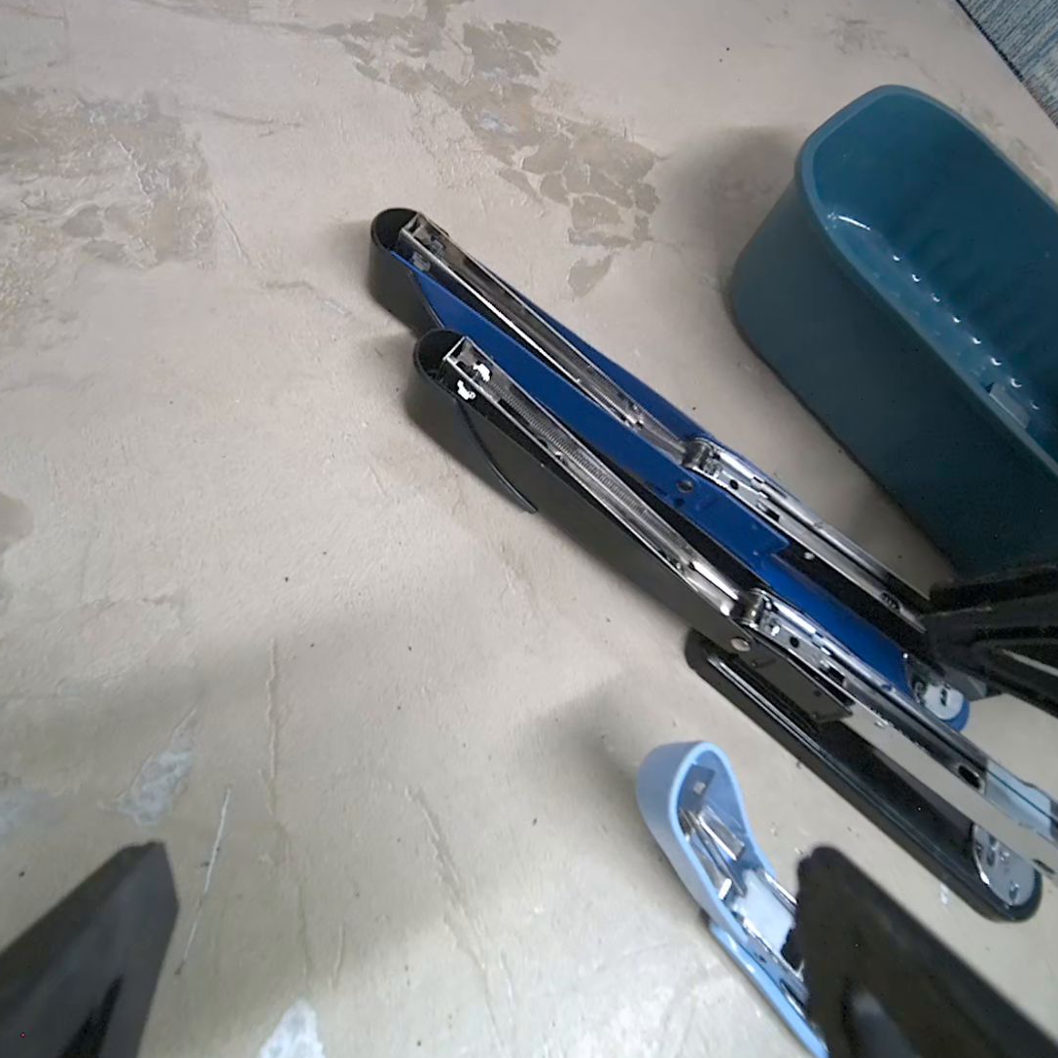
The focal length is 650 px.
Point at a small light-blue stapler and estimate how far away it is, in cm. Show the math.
Pixel: (713, 836)
Endpoints: (664, 746), (813, 1055)
Size in pixels = √((813 - 664)² + (1055 - 746)²) = 343 px
Physical size ≈ 10.5 cm
Distance = focal length · physical size / size in pixels = 650 · 10.5 / 343 = 19.9 cm
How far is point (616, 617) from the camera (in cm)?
23.4
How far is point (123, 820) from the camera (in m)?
0.168
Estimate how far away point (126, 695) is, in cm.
17.9
